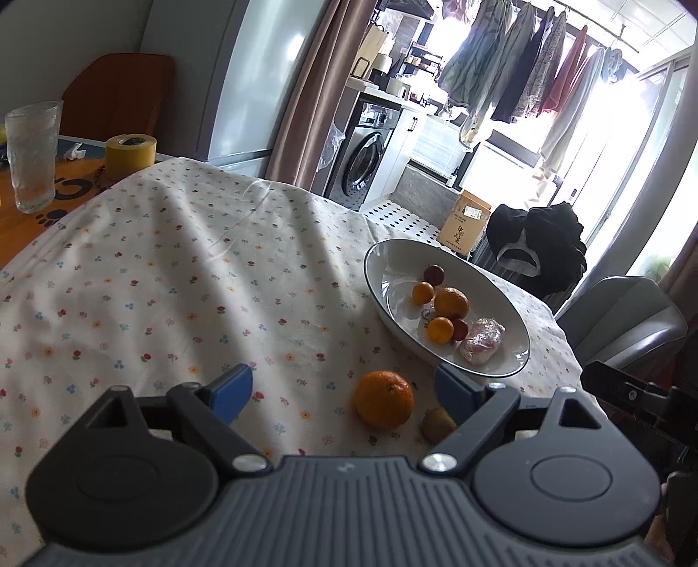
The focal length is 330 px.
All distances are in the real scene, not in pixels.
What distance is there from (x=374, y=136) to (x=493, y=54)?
97.1 centimetres

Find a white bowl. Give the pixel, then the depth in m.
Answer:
(515,325), 0.334 m

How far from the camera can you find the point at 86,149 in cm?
37.5

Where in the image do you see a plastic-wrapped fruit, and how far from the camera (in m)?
[481,340], 0.301 m

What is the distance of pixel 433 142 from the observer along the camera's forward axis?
2500mm

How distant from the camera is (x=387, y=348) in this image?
281 millimetres

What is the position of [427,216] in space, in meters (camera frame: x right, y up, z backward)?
(0.718, 0.640, -2.669)

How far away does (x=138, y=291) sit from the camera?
0.750 ft

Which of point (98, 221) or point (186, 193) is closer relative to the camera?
point (98, 221)

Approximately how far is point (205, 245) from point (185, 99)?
2.538 ft

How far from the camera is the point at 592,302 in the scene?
0.871 metres

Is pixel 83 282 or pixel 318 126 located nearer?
pixel 83 282

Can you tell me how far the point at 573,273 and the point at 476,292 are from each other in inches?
35.60

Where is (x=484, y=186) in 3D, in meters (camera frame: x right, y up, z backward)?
(1.176, 0.867, -2.428)

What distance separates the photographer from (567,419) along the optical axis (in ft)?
0.245

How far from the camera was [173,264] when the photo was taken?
264mm

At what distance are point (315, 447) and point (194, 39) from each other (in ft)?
3.434

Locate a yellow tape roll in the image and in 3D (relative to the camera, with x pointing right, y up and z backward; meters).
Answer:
(131, 155), at (-0.281, 0.179, -0.334)

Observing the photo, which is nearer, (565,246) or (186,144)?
(186,144)

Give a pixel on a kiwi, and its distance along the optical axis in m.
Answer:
(437,423), 0.215 m

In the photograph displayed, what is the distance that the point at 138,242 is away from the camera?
270 mm
